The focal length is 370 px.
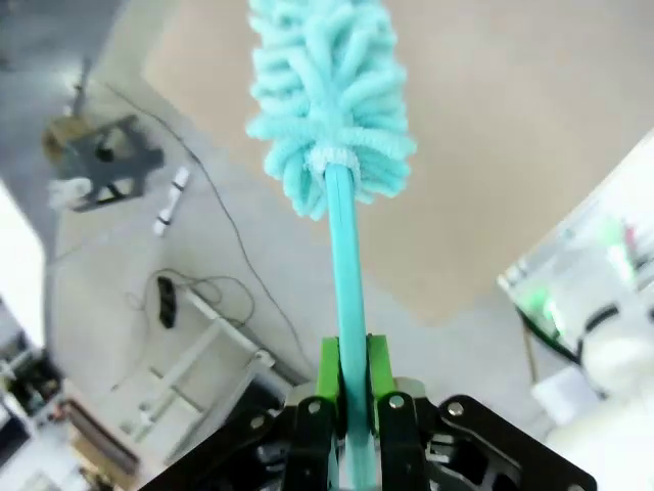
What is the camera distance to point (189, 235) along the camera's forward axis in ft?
5.741

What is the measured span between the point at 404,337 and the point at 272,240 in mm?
715

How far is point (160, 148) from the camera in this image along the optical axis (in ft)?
5.268

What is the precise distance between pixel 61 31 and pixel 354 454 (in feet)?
8.272

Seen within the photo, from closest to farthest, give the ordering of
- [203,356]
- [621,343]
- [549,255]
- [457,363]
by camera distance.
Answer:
[621,343]
[549,255]
[457,363]
[203,356]

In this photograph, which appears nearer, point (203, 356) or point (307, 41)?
point (307, 41)

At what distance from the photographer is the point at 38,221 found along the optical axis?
224.2 cm

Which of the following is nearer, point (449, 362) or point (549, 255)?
point (549, 255)

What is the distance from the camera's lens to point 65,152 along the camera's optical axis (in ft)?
4.205

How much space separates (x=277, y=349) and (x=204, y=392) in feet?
2.181

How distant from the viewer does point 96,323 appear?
245.0 cm

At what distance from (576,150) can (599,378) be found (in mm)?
276

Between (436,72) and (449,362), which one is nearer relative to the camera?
(436,72)

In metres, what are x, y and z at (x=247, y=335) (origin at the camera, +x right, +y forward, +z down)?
(-0.432, 1.885, 0.438)

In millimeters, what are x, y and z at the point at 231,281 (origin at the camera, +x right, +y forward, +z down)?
(-485, 1778, 149)

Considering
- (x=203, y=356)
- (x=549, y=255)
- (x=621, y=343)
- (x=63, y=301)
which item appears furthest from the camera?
(x=63, y=301)

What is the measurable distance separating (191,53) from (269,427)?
0.521 metres

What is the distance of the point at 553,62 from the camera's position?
329 millimetres

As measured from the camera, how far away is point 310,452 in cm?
8.5

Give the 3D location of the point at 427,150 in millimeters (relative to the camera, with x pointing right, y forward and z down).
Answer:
(116, 422, -120)

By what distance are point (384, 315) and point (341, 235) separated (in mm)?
1484

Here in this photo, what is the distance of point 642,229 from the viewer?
46.6 cm

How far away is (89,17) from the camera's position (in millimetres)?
1422
